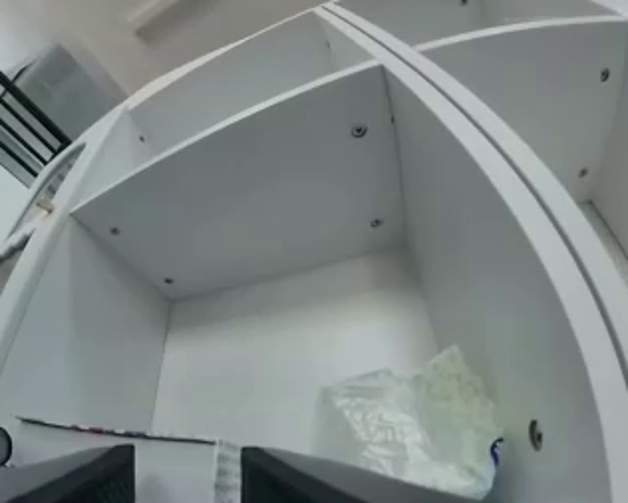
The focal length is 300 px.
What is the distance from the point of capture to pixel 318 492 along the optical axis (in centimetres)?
6.6

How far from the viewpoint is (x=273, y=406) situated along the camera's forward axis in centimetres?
33.4

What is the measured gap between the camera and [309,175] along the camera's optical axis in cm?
32.7

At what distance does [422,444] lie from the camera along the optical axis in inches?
5.75

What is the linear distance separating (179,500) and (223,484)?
0.019 m

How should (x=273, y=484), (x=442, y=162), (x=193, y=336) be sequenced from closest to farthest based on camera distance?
(x=273, y=484)
(x=442, y=162)
(x=193, y=336)

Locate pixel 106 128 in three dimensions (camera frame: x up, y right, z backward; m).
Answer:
(0.240, -0.350, -0.437)

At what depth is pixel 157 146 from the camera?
21.65 inches

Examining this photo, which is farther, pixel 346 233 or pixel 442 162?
pixel 346 233

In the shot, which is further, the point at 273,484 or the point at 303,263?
the point at 303,263

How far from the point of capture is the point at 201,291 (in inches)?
17.99

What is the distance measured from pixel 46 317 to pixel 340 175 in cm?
35.5

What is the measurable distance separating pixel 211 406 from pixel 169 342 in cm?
13.7

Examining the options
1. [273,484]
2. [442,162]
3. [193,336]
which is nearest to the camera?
[273,484]

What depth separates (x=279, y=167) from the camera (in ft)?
1.026

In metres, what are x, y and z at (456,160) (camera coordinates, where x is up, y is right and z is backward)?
(0.053, 0.085, -0.185)

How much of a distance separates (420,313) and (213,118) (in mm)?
480

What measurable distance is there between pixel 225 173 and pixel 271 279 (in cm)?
19.3

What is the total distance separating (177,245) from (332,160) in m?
0.221

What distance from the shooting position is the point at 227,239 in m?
0.379

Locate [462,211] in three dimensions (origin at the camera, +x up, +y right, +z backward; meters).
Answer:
(0.026, 0.095, -0.201)

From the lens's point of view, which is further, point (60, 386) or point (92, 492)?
point (60, 386)

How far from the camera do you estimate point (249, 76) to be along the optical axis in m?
0.503
